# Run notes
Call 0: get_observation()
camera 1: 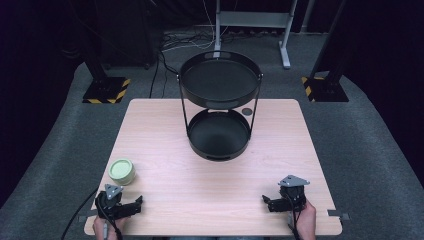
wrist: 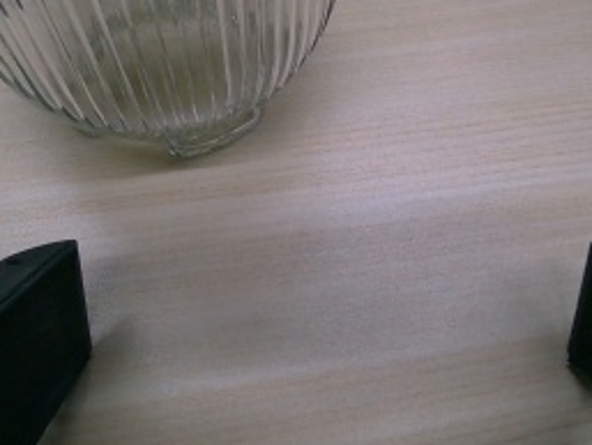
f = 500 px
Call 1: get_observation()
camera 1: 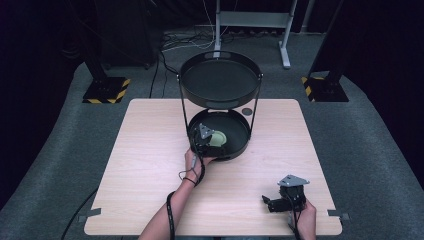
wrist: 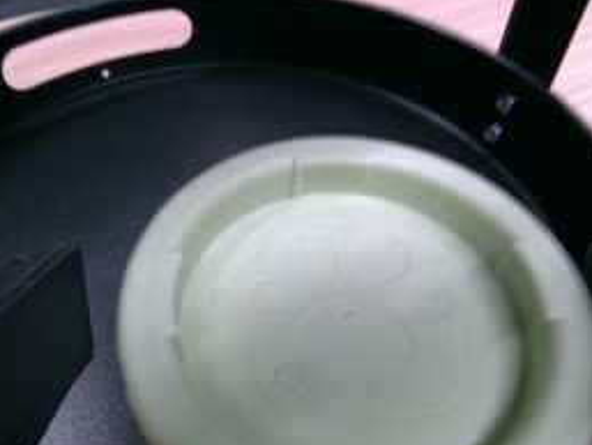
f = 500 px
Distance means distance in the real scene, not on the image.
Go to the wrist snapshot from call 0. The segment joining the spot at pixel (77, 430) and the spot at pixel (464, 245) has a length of 8 centimetres.
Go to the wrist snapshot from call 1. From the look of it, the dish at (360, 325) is 8 centimetres from the camera.
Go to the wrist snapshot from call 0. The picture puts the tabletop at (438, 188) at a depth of 11 centimetres.
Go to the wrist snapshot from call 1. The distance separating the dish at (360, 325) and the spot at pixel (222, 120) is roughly 17 centimetres.
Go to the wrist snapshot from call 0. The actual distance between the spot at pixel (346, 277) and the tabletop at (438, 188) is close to 3 centimetres.
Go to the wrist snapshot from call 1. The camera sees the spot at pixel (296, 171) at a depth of 10 centimetres.
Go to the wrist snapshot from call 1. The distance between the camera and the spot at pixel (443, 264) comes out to 9 centimetres.
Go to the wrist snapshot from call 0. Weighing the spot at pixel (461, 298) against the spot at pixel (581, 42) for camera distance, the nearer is the spot at pixel (461, 298).
